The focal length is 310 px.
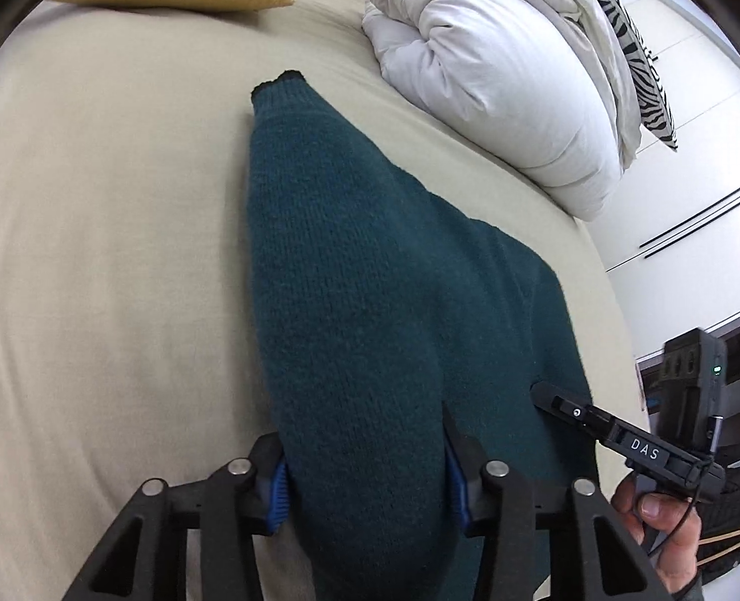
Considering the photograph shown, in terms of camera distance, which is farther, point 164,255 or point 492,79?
point 492,79

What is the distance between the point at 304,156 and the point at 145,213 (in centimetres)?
6.9

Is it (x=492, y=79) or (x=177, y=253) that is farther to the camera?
(x=492, y=79)

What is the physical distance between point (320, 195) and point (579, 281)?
0.495 metres

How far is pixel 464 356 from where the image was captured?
144 millimetres

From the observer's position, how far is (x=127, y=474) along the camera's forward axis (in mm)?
61

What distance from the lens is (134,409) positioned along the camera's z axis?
0.235 ft

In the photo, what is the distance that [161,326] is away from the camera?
0.289ft

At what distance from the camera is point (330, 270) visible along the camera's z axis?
9.1 centimetres

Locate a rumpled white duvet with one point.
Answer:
(492, 82)

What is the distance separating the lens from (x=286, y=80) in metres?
0.136

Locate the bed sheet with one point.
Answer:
(90, 283)

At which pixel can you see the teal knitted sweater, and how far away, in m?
(366,293), 0.091 m

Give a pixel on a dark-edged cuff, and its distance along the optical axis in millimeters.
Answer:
(278,82), 135 millimeters

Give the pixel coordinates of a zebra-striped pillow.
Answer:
(638, 57)

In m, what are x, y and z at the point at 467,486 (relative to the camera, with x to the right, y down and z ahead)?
(0.025, 0.047, 0.065)

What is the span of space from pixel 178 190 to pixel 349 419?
11.8 centimetres

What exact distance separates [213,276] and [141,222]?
0.040 metres

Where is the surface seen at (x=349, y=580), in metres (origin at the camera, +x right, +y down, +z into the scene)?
(-0.006, 0.084, 0.064)

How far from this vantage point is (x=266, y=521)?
56mm

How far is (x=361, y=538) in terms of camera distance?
66 mm

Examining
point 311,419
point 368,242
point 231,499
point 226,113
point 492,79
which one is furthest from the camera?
point 492,79
